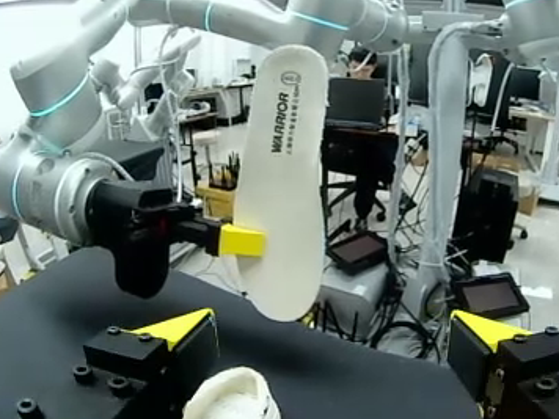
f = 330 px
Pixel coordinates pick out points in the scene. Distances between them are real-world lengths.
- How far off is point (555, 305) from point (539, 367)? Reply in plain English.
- Point (555, 305) lies at a distance from point (539, 367) of about 1881 mm.
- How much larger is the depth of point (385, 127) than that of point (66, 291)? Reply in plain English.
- The depth offset of point (385, 127) relative to point (66, 291) is 963 mm.
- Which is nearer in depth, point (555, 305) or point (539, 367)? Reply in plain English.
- Of point (555, 305) and point (539, 367), the lower depth value goes to point (539, 367).
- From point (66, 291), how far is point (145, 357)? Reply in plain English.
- The distance from point (66, 291) to point (145, 357) is 546 mm.
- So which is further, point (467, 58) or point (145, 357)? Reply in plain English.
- Between point (467, 58) and point (145, 357), the greater distance from the camera belongs to point (467, 58).
